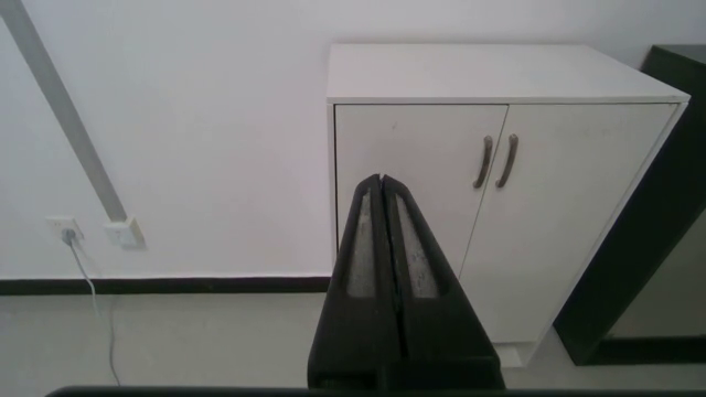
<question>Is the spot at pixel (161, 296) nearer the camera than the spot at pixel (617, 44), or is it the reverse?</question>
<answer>The spot at pixel (617, 44)</answer>
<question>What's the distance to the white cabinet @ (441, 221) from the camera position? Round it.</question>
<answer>61 centimetres</answer>
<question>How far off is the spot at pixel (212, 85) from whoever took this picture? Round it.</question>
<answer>73 centimetres</answer>
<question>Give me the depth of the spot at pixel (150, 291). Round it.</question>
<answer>110 centimetres</answer>
